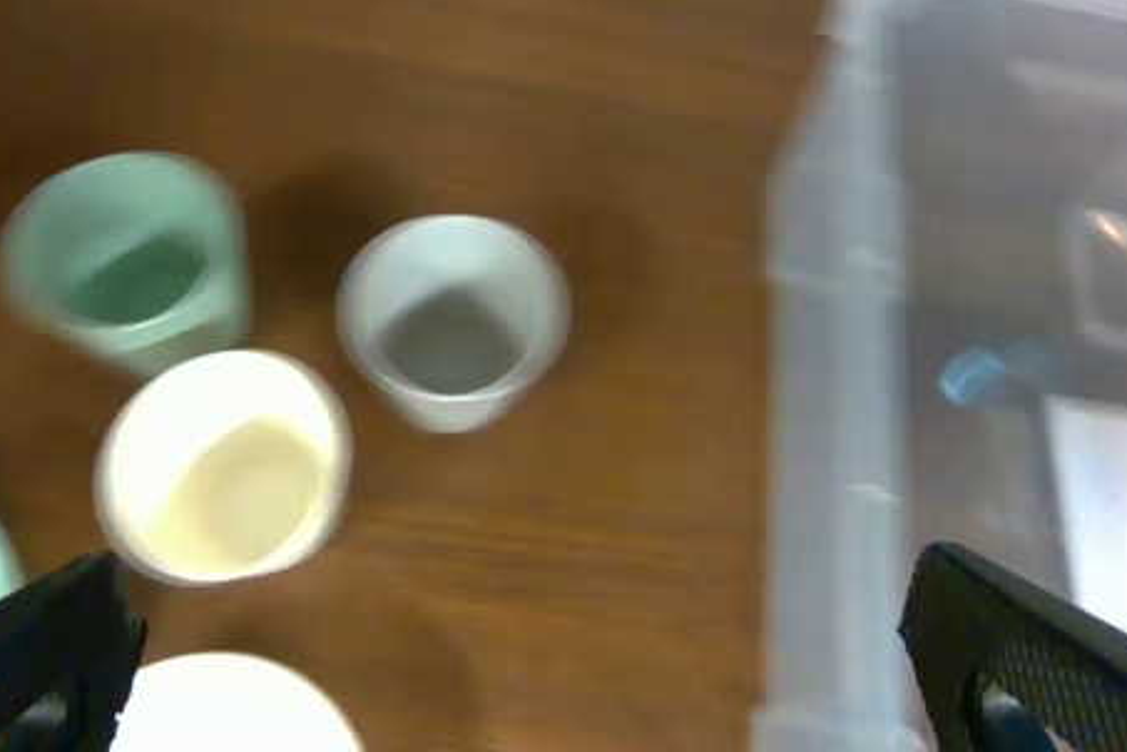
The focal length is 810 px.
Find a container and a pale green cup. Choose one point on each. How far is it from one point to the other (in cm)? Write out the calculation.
Container: at (1043, 220), depth ~ 44.9 cm
Pale green cup: at (120, 257), depth ~ 35.6 cm
Difference across the image ~ 46.9 cm
Depth difference = 44.9 - 35.6 = 9.3 cm
Straight-line distance = sqrt(difference across the image**2 + depth difference**2) = sqrt(46.9**2 + 9.3**2) = 47.8 cm
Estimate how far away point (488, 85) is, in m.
0.46
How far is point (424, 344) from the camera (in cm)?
38.1
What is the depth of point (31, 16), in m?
0.45
